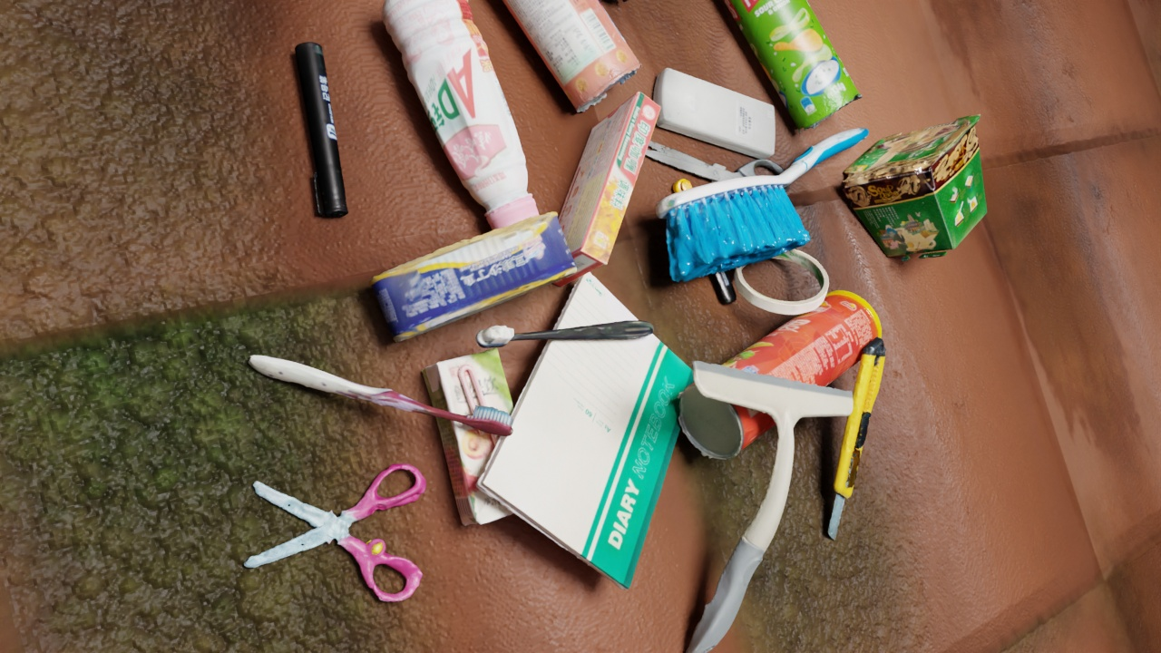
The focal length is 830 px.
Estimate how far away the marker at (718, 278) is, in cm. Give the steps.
Opposite edges: (678, 179), (729, 304)
Actual span parallel to the image plane ≈ 12.5 cm
Apparent span = sqrt((729 - 678)^2 + (304 - 179)^2) = 135 px
Distance = focal length * actual span / apparent span = 830 * 12.5 / 135 = 76.9 cm
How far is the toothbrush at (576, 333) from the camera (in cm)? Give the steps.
Opposite edges: (476, 338), (653, 328)
Actual span parallel to the image plane ≈ 13.7 cm
Apparent span = sqrt((653 - 476)^2 + (338 - 328)^2) = 177 px
Distance = focal length * actual span / apparent span = 830 * 13.7 / 177 = 64.2 cm
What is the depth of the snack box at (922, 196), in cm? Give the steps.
Opposite edges: (841, 187), (984, 188)
Actual span parallel to the image plane ≈ 14.9 cm
Apparent span = sqrt((984 - 841)^2 + (188 - 187)^2) = 143 px
Distance = focal length * actual span / apparent span = 830 * 14.9 / 143 = 86.5 cm
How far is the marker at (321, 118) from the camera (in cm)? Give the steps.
Opposite edges: (308, 42), (332, 218)
Actual span parallel to the image plane ≈ 13.2 cm
Apparent span = sqrt((332 - 308)^2 + (218 - 42)^2) = 178 px
Distance = focal length * actual span / apparent span = 830 * 13.2 / 178 = 61.6 cm
